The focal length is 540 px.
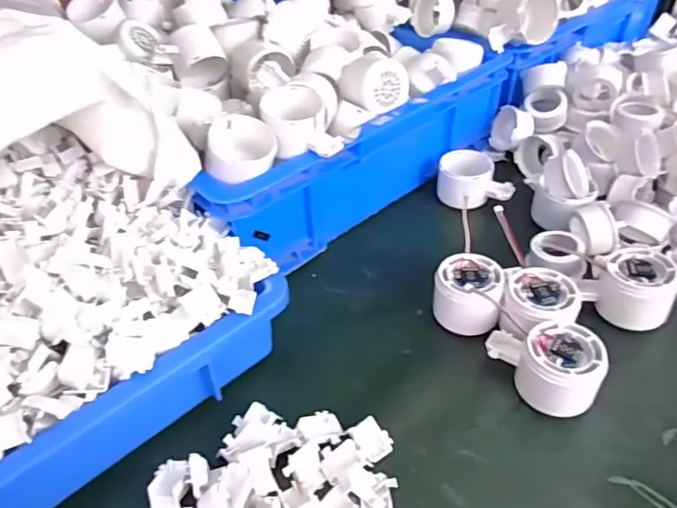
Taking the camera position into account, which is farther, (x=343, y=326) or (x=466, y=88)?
(x=466, y=88)

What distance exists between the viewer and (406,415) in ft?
1.395

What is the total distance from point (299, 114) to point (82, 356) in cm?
27.2

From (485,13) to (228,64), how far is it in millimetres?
324

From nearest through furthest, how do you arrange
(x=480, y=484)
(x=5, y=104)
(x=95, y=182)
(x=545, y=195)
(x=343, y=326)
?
(x=5, y=104) < (x=480, y=484) < (x=95, y=182) < (x=343, y=326) < (x=545, y=195)

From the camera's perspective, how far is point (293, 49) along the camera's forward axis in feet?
1.999

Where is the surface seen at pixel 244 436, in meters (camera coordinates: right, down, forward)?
(-0.071, 0.137, 0.398)

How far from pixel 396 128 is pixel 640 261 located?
254mm

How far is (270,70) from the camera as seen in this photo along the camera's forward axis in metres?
0.527

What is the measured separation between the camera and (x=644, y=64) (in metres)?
0.740

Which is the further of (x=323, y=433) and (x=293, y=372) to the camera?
(x=293, y=372)

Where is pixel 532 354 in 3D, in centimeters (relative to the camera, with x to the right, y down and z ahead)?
(14.4, 7.5, 40.1)

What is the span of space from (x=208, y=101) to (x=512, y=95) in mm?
384

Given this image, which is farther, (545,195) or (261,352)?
(545,195)

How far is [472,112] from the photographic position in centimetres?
64.5

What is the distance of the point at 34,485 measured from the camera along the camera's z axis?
0.338m

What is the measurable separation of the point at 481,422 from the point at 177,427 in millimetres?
236

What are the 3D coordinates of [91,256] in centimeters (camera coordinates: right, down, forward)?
(-18.2, 0.2, 39.0)

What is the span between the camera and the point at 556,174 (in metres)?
0.556

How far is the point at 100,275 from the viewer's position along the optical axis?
0.389 metres

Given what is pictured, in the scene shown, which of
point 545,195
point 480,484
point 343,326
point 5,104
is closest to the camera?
point 5,104

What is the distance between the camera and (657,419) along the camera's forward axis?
0.414 metres

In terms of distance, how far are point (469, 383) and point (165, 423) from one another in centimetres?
24.5
